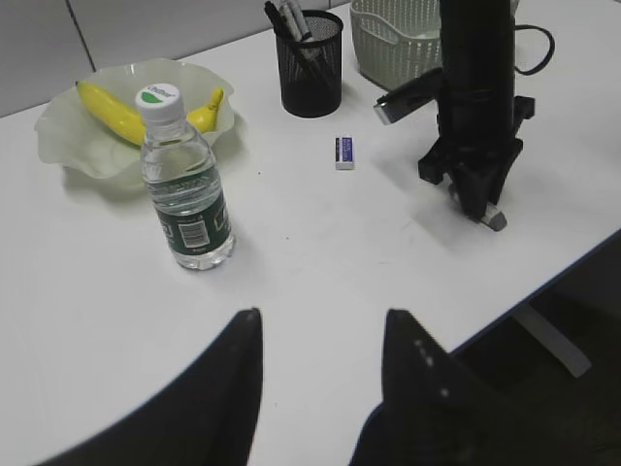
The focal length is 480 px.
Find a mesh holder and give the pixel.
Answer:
(311, 63)

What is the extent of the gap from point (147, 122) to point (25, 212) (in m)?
0.255

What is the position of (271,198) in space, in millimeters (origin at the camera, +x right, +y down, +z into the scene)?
(-42, -17, 502)

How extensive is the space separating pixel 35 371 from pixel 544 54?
716 millimetres

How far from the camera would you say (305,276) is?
16.96 inches

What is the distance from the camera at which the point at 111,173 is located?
539mm

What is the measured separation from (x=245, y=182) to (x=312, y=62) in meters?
0.158

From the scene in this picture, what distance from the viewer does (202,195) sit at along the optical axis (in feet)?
1.238

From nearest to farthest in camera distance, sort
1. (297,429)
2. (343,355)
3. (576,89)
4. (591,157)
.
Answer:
1. (297,429)
2. (343,355)
3. (591,157)
4. (576,89)

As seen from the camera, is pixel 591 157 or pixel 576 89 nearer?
pixel 591 157

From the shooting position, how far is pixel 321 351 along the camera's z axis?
0.379 meters

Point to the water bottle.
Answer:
[186, 206]

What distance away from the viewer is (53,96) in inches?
25.53

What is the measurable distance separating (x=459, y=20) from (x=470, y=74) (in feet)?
0.138

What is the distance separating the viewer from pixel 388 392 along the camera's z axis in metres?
0.110

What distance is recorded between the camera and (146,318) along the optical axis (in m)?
0.407

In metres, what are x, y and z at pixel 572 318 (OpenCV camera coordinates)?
(0.573, 0.229, 1.054)

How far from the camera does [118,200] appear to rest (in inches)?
20.03

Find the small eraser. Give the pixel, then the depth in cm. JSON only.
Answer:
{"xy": [343, 151], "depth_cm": 53.8}

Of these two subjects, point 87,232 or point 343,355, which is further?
point 87,232
